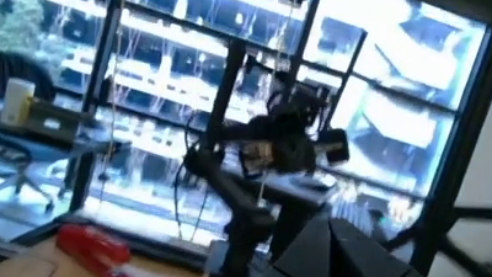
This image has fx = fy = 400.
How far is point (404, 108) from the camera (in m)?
2.96
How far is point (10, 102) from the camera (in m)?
1.88
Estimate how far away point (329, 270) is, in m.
0.08
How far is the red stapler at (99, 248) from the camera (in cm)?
70.0
